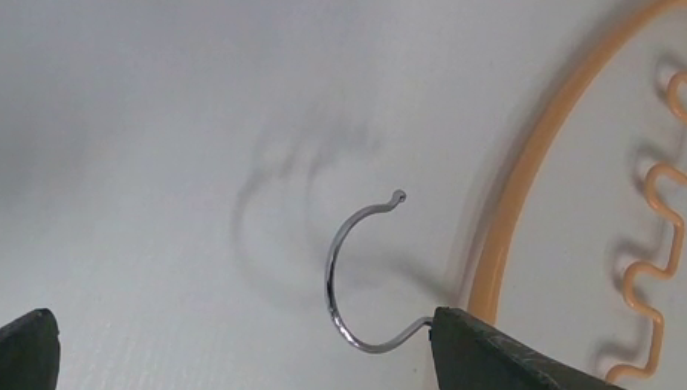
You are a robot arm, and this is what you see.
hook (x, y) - x=332, y=282
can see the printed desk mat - No.
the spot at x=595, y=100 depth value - 0.317 meters.
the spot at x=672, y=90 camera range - 0.347 meters.
